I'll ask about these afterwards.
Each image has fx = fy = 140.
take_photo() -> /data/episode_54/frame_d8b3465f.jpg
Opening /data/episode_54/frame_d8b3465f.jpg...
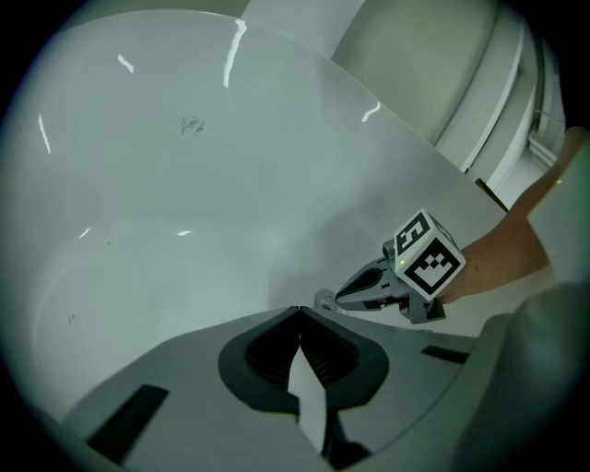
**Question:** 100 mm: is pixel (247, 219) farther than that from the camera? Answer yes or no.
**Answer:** yes

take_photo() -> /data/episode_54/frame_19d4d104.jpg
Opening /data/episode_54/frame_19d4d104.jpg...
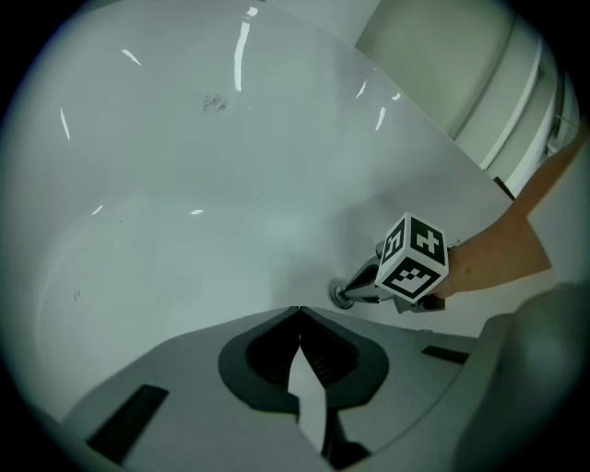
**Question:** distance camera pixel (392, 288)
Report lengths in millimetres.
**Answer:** 133 mm

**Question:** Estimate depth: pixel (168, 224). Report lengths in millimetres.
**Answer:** 238 mm

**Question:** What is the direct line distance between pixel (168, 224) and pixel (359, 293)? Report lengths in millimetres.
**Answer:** 406 mm

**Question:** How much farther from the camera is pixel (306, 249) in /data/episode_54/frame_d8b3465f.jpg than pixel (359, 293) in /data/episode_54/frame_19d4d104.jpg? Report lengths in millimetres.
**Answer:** 112 mm

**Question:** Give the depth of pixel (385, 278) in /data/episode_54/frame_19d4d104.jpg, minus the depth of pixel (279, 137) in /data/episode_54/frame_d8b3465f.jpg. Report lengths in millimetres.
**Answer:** -94 mm

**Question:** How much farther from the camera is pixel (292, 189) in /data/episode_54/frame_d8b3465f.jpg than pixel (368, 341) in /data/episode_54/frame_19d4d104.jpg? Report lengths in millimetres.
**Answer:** 228 mm

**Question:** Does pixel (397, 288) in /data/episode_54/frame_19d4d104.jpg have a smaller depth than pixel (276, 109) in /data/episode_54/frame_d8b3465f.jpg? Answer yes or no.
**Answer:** yes

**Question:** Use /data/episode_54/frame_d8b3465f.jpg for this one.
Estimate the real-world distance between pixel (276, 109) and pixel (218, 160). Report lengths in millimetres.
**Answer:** 138 mm

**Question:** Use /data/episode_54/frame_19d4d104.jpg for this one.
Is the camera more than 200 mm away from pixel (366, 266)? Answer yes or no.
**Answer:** yes

